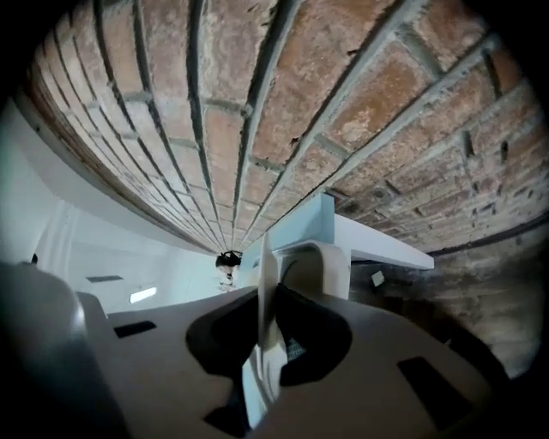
Which one's nearer, the spot at pixel (310,217) or the tray near (331,257)? Use a full sentence.
Answer: Of the spot at pixel (310,217) and the tray near (331,257), the shallower in depth is the tray near (331,257).
I'd like to know which is nearer the camera: the spot at pixel (168,279) or the spot at pixel (238,267). Use a full sentence.
Answer: Measured from the camera, the closer of the spot at pixel (168,279) and the spot at pixel (238,267) is the spot at pixel (238,267).
For this image, determine the depth of the spot at pixel (313,110). Use a full sentence.
Answer: The spot at pixel (313,110) appears at a camera distance of 8.9 centimetres.
Along the viewing direction, how far away is the spot at pixel (286,271)? Use a full sentence.
Answer: The spot at pixel (286,271) appears at a camera distance of 18.2 centimetres.
